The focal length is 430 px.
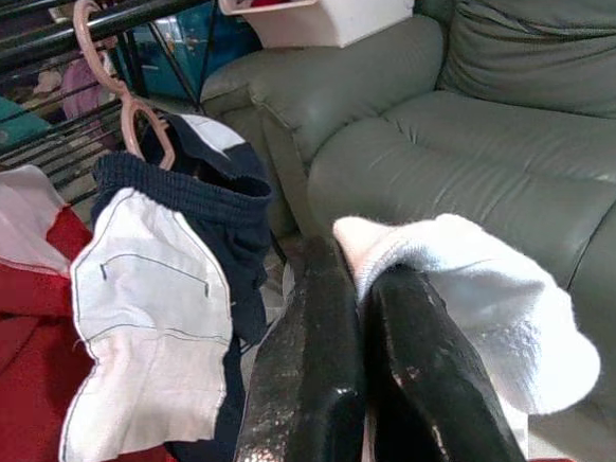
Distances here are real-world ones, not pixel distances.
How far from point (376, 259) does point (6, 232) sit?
1.325 ft

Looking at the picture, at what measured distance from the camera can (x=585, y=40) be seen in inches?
35.41

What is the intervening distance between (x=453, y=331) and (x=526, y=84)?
107.9cm

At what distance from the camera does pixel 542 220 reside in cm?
65.0

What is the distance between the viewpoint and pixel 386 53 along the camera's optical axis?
3.336 feet

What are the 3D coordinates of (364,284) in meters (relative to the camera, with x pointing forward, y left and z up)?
(0.073, -0.010, -0.009)

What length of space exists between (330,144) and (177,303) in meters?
0.672

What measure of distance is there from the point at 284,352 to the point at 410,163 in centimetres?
80.4

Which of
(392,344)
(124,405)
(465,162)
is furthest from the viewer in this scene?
(465,162)

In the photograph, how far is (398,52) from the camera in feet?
3.396

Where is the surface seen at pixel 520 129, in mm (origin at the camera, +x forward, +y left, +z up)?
(889, -448, 214)

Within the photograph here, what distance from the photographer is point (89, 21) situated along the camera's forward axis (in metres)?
0.322

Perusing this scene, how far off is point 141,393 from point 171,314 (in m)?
0.055

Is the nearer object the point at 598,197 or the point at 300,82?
the point at 598,197

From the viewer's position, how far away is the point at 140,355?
254 millimetres

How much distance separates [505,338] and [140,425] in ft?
0.738

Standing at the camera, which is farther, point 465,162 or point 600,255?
point 465,162

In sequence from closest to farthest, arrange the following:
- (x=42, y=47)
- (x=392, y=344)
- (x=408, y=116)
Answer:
(x=392, y=344) < (x=42, y=47) < (x=408, y=116)

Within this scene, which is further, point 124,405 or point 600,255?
point 600,255

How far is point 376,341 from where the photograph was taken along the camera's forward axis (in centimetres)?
6.6

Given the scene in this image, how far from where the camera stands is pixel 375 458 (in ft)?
0.218

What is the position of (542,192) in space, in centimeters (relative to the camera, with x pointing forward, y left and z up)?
(70.0, -39.2, 6.5)

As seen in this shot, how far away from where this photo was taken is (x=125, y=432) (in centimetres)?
23.5
